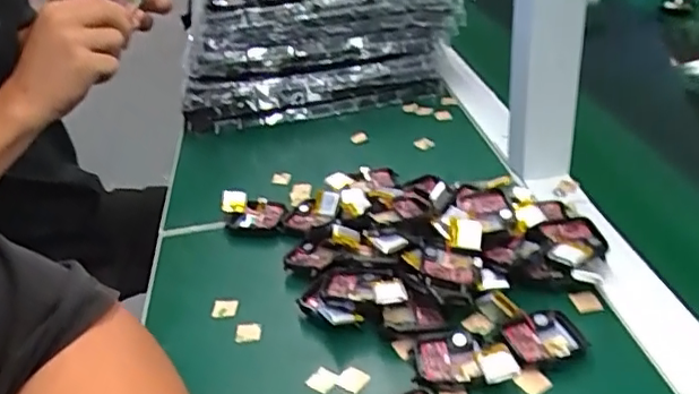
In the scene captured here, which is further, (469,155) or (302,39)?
(302,39)

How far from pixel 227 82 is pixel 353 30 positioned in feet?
0.476

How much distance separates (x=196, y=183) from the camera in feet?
2.245

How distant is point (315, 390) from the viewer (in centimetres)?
37.6

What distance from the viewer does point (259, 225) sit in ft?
1.706

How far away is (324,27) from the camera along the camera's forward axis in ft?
2.234

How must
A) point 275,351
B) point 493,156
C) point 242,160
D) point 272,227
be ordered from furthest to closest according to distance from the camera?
1. point 242,160
2. point 493,156
3. point 272,227
4. point 275,351

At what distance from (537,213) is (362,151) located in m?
0.244

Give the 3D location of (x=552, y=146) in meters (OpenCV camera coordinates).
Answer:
(0.289, -0.072, 0.931)

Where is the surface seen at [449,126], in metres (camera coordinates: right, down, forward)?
(0.103, -0.073, 0.674)

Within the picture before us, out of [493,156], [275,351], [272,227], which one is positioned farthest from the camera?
[493,156]

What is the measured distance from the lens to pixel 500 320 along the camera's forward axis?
39.8 centimetres

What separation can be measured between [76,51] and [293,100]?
0.221 meters

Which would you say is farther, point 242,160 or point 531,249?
point 242,160

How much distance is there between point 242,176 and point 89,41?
18.8cm

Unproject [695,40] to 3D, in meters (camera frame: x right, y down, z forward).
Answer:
(0.543, -0.246, 1.027)

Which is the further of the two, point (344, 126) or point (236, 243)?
point (344, 126)

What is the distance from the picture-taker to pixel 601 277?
0.409 meters

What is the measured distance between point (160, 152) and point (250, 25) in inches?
8.57

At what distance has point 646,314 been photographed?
1.343 feet

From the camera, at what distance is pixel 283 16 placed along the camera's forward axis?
66.8 cm

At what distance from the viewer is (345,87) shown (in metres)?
0.720
